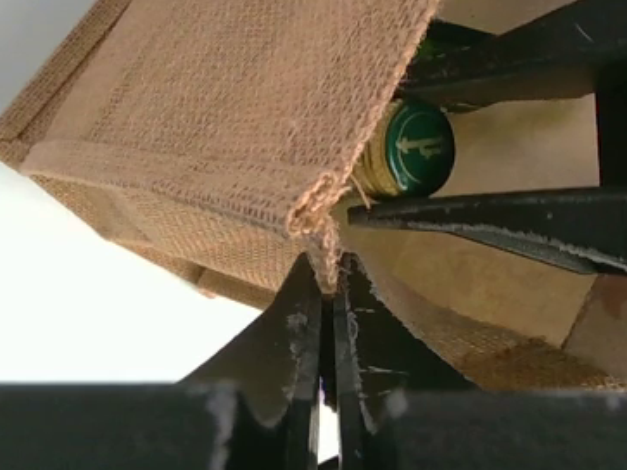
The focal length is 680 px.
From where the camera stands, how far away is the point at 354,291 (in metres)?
0.116

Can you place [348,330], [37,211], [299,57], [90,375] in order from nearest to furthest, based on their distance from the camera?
1. [348,330]
2. [299,57]
3. [37,211]
4. [90,375]

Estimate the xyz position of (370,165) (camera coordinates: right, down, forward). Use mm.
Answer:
(15, -18, 171)

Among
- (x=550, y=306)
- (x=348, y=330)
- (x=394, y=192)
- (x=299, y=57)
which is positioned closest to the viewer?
(x=348, y=330)

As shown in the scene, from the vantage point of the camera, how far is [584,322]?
0.229m

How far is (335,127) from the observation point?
0.123 metres

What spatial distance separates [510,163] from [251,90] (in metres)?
0.177

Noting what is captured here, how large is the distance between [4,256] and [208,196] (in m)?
0.228

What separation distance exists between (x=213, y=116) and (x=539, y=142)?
0.603 ft

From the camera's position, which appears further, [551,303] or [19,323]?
[19,323]

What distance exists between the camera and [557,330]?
23.4cm

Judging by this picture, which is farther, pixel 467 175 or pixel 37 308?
pixel 37 308

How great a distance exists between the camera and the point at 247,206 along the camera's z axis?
122mm

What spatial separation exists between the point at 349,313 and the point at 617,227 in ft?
0.251

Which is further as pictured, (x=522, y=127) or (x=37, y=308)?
(x=37, y=308)

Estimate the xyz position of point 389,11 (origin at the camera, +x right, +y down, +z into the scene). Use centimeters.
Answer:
(1.5, -4.4, 12.9)

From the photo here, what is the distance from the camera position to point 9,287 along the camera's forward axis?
1.075ft

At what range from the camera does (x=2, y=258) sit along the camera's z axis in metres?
0.323

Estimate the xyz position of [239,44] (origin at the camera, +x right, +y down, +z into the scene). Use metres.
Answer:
(-0.018, -0.048, 0.165)

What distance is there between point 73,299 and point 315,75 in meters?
0.251

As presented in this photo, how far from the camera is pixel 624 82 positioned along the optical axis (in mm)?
173

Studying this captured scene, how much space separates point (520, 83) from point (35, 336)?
26.8cm

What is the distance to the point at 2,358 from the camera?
1.083 ft
